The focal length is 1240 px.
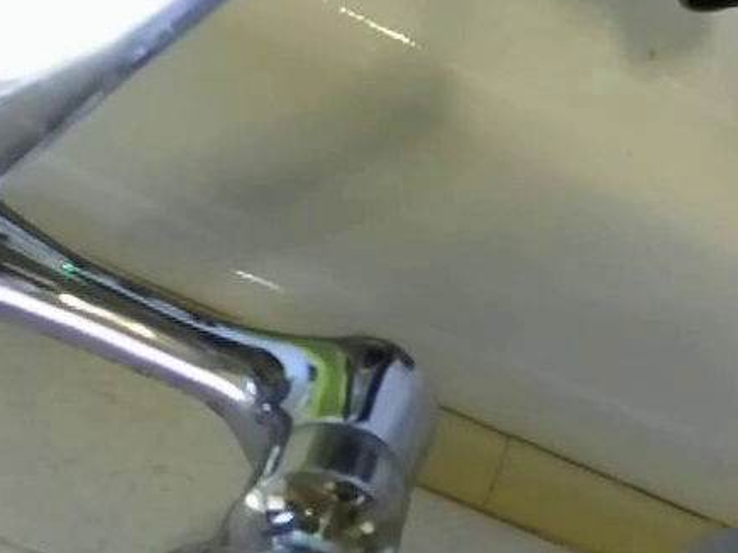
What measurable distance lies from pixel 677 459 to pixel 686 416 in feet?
0.05

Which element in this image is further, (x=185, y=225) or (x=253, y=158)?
(x=253, y=158)

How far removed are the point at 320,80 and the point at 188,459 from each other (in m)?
0.19

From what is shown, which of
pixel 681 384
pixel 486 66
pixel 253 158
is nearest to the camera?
pixel 681 384

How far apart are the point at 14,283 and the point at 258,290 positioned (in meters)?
0.17

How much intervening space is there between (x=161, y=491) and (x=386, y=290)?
10.3cm

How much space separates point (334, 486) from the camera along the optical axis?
8.56 inches

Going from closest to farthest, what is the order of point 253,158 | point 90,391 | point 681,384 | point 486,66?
point 90,391
point 681,384
point 253,158
point 486,66

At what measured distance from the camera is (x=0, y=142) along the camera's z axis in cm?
17.6

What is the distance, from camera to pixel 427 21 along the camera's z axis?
519mm

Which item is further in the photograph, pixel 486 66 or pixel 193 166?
pixel 486 66

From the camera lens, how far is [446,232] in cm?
45.5

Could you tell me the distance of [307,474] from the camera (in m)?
0.22

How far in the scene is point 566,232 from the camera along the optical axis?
19.17 inches

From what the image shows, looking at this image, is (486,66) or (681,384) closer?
(681,384)

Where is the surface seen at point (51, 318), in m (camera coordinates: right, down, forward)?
(-0.058, 0.009, 0.247)

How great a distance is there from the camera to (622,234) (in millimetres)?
500

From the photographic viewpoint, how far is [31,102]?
170mm

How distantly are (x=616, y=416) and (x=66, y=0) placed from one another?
291mm

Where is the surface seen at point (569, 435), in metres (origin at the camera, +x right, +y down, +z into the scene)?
(0.068, 0.054, 0.415)

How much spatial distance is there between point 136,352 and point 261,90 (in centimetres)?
25.1

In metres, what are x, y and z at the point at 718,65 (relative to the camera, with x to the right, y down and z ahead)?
(0.146, -0.089, 0.513)

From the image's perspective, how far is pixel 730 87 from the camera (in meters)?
0.52
